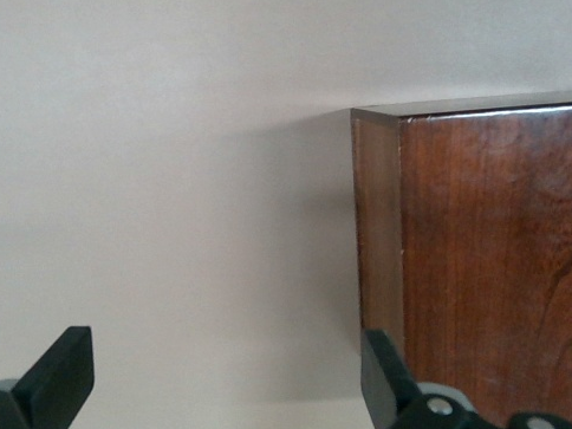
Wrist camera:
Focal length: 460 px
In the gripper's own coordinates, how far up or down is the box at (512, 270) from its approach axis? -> Down: 1.3 inches.
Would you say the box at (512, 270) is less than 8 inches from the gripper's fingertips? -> Nope.
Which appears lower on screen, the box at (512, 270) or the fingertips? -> The fingertips.
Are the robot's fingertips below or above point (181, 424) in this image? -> Above.
